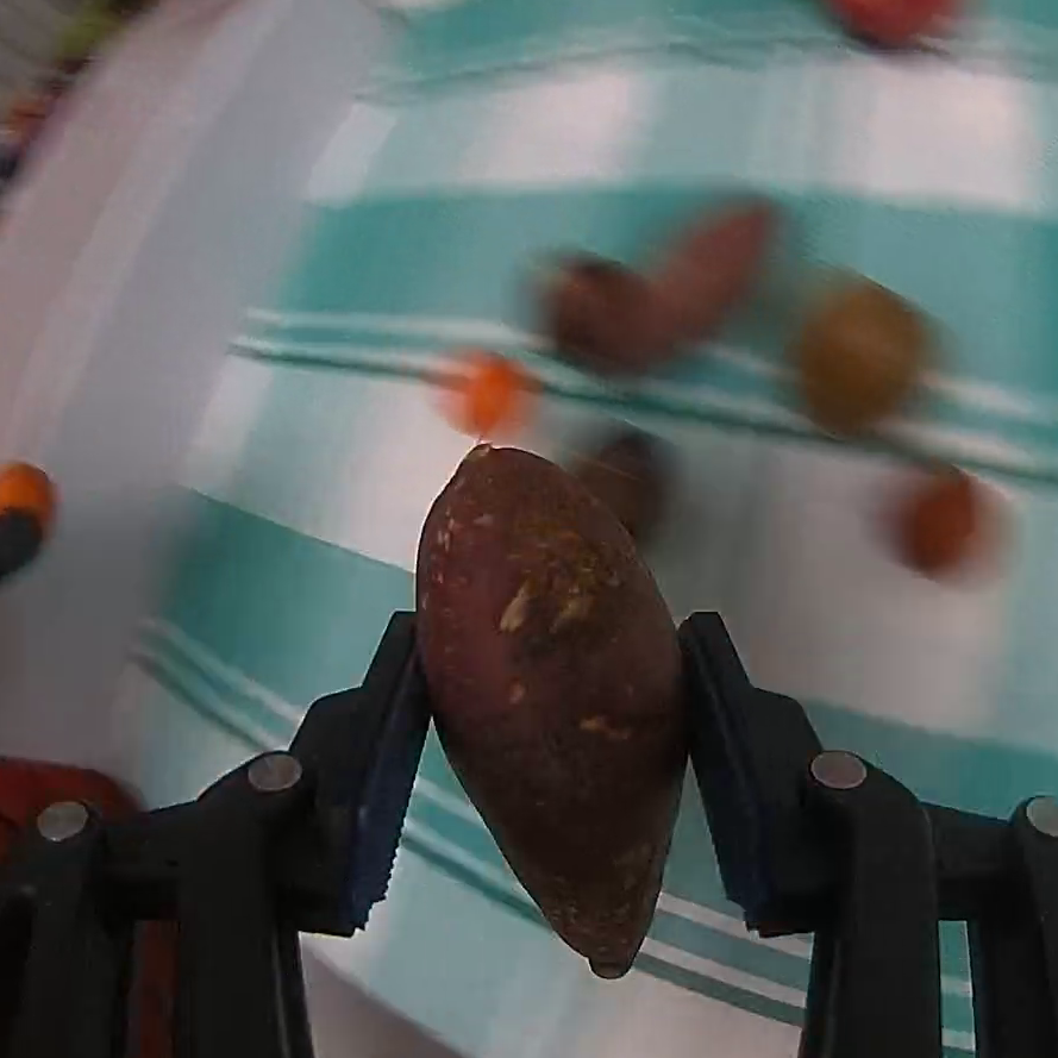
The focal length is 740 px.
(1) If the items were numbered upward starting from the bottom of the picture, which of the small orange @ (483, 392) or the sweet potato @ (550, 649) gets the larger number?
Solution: the small orange
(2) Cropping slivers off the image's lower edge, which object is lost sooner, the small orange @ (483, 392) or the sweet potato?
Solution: the sweet potato
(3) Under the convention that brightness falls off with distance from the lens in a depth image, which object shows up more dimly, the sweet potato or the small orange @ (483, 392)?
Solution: the small orange
